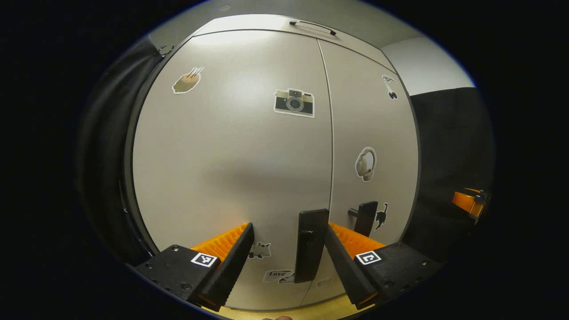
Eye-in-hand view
Q1. Can you tell if pixel (337,156) is closer to the camera than pixel (221,182)? Reply YES or NO.
A1. NO

Q2. Can you tell if pixel (378,72) is closer to the camera than pixel (285,269)? Reply YES or NO.
A2. NO

Q3. Can you tell if pixel (370,124) is closer to the camera than pixel (244,177)? Reply YES or NO.
A3. NO

